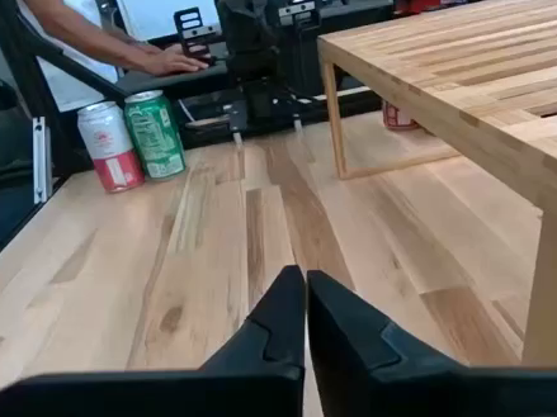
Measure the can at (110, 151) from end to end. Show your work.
Physical span: about 12.6 cm
Opposite edges: (94, 104), (124, 189)
Span in the image = sqrt((124 - 94)^2 + (189 - 104)^2) = 90 px
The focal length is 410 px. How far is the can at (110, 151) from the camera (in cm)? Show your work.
Distance from the camera = focal length * physical span / span in the image = 410 * 12.6 / 90 = 57.4 cm
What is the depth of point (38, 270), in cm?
45.4
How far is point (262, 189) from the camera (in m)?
0.531
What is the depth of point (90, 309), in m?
0.376
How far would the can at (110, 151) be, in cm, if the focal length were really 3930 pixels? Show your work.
Distance from the camera = focal length * physical span / span in the image = 3930 * 12.6 / 90 = 550.2 cm
